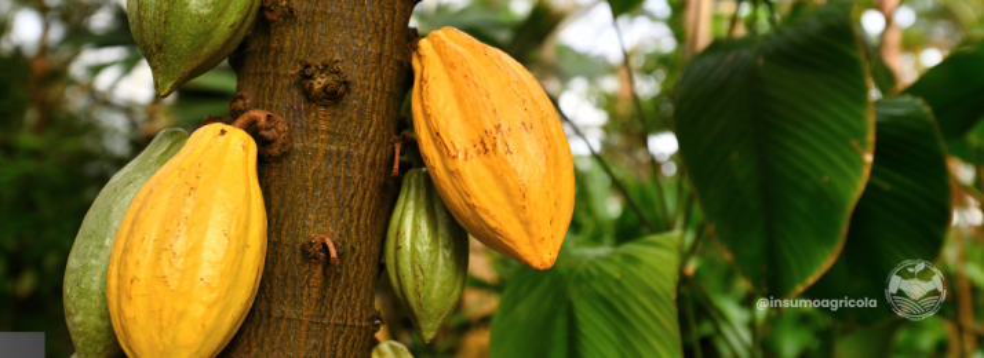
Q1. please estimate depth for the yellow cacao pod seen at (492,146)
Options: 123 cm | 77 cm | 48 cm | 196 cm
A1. 48 cm

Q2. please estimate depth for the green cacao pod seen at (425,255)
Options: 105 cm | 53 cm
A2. 53 cm

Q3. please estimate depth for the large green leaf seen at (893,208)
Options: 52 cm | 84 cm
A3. 84 cm

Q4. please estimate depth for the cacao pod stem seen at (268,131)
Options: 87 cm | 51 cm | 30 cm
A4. 51 cm

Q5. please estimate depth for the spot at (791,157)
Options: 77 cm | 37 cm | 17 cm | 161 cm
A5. 77 cm

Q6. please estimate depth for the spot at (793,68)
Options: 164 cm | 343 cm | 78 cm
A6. 78 cm

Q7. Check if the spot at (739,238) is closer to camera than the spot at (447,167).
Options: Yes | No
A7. No

